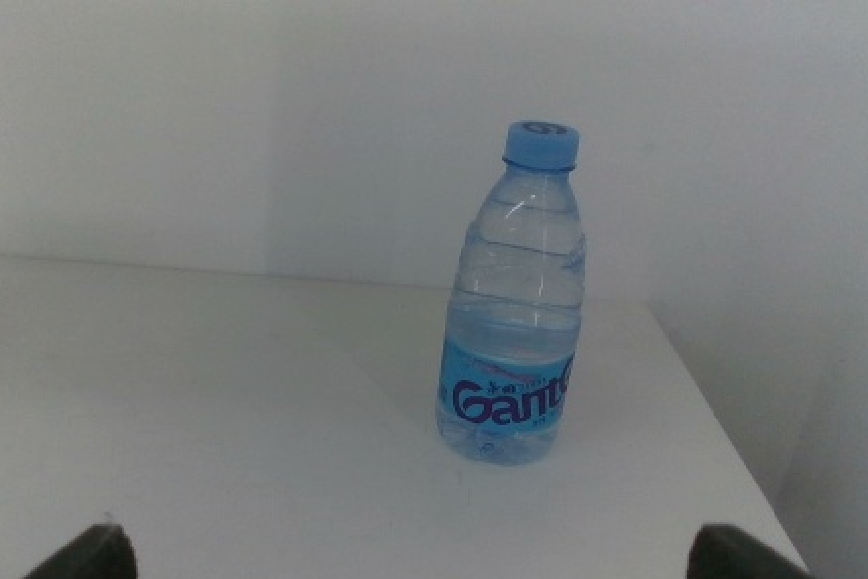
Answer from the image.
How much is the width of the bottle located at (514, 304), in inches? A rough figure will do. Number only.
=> 2
